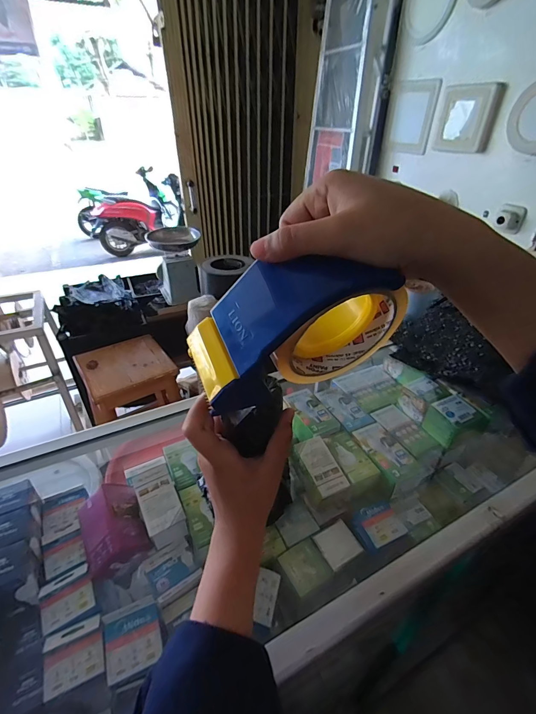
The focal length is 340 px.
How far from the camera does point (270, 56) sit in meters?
2.02

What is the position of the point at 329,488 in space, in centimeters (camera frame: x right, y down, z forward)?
(9.8, 20.9, 54.1)

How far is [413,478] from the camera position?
0.56 m

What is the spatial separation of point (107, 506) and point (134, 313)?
1.19m

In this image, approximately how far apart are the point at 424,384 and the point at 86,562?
0.64 meters

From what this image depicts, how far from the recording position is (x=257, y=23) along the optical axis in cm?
191.0

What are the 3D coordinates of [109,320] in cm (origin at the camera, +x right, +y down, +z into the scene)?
(-70.7, -16.2, 151.0)

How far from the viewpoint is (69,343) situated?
148.6cm

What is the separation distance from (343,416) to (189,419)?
1.512ft

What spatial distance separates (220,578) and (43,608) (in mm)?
349

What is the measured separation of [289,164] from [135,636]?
8.604 ft

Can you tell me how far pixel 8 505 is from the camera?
0.48m

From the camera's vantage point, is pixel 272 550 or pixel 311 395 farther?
pixel 311 395

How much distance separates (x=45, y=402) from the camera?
6.897ft

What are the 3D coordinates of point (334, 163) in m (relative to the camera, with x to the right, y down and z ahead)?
(0.352, -1.023, 1.799)

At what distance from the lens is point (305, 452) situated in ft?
1.91

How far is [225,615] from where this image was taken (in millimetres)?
255

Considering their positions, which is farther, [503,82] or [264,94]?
[264,94]

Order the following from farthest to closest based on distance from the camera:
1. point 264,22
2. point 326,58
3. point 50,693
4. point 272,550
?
point 264,22 → point 326,58 → point 272,550 → point 50,693

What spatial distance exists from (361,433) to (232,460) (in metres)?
0.42

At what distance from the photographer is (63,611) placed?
0.44 m

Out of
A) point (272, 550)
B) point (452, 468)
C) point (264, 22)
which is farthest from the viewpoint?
point (264, 22)
